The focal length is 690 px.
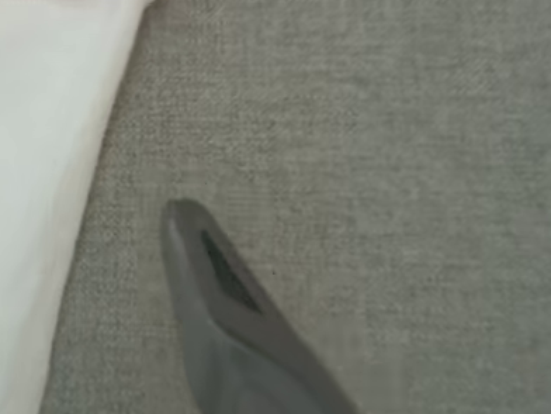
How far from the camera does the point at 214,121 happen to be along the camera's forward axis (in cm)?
12.7

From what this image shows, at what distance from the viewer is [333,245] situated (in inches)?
4.96

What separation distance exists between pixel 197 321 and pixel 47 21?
64 millimetres

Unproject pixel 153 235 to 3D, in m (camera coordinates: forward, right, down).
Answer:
(0.122, -0.021, 0.005)

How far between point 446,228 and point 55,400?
0.235 ft

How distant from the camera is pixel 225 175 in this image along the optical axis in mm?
125

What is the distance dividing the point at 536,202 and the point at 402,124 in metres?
0.024

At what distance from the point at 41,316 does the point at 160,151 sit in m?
0.036

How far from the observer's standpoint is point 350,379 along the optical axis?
0.410 feet

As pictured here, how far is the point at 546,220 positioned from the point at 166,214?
2.46 inches

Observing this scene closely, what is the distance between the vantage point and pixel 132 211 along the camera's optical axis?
12.2 cm

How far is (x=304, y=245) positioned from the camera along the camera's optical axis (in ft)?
0.411

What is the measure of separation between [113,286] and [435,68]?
0.224 feet

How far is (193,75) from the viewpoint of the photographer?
129mm

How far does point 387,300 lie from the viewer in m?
0.127

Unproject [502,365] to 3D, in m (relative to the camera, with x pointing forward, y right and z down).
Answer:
(0.128, 0.034, 0.025)

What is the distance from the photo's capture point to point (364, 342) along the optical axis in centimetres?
12.6

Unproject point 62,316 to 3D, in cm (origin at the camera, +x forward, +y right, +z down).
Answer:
(12.0, -3.6, 2.0)
